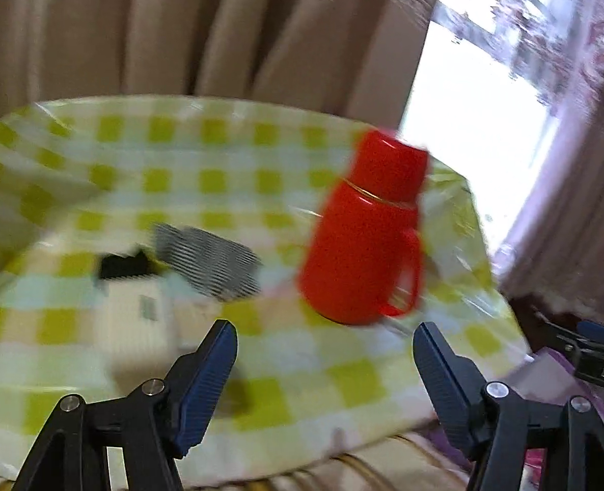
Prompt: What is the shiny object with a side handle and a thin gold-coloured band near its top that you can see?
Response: It is a red flask or jug.

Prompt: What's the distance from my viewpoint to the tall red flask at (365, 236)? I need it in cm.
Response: 32.2 cm

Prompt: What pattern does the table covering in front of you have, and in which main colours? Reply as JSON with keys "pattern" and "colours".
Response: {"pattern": "checked", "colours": ["yellow-green", "white"]}

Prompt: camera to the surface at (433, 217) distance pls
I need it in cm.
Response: 52.6 cm

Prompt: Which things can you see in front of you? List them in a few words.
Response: Red flask, crumpled grey cloth, whitish block-like object with black top, covered table, curtains

